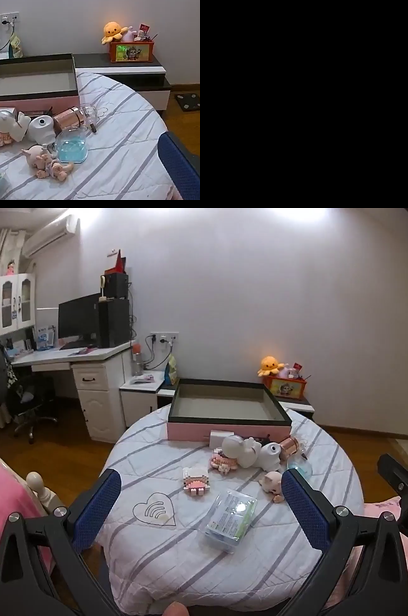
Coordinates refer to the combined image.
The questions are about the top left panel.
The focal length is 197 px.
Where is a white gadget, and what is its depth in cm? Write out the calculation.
Location: (41, 128)
Edge pixels: (27, 132), (54, 129)
Size in the image = √((54 - 27)² + (132 - 129)²) = 27 px
True size ≈ 4.9 cm
Distance from the camera = focal length · true size / size in the image = 197 · 4.9 / 27 = 35.8 cm
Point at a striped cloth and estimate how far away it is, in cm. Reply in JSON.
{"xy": [104, 194], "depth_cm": 24.8}
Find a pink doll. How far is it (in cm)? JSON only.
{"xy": [49, 162], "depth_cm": 28.8}
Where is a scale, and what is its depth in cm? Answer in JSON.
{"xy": [190, 103], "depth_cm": 152.8}
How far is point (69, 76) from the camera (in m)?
0.59
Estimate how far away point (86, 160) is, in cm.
31.2
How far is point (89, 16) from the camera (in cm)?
150.7
